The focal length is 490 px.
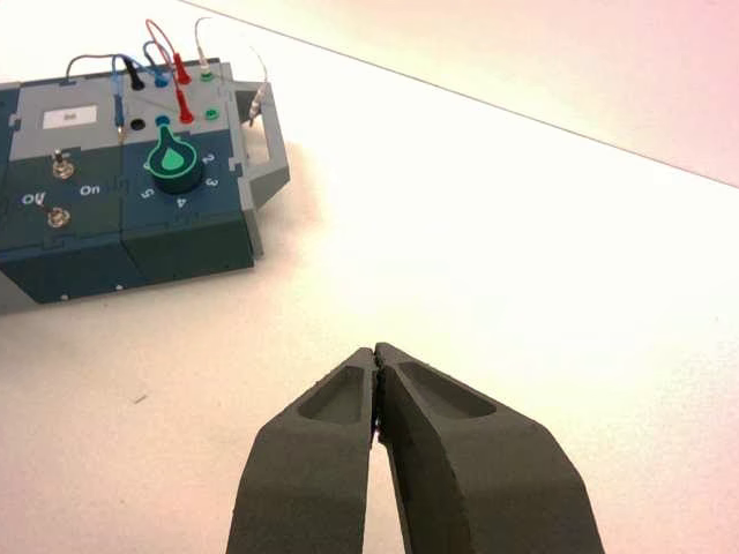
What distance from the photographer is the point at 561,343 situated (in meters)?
0.46

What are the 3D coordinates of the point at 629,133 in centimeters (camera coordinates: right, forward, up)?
(29.2, 56.7, 16.2)

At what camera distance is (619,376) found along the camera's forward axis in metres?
0.44

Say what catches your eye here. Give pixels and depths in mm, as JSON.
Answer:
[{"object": "green knob", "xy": [173, 162], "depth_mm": 401}]

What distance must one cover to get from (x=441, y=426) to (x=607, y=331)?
0.43 meters

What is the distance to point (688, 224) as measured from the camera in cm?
53.6

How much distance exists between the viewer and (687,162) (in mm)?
566

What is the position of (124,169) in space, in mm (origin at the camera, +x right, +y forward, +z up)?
(-217, 420, 96)

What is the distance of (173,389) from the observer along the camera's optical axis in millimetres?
411

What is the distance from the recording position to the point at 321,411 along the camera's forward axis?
9.1 cm

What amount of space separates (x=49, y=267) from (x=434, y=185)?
0.38 meters

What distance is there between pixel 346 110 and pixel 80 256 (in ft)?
1.15

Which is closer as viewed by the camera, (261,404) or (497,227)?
(261,404)

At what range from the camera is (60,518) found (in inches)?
13.99

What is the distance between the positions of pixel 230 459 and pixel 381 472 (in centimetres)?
12.1

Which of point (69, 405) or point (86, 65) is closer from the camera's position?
point (69, 405)

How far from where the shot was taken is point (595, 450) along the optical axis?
0.41m

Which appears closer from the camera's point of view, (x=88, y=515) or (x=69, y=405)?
(x=88, y=515)
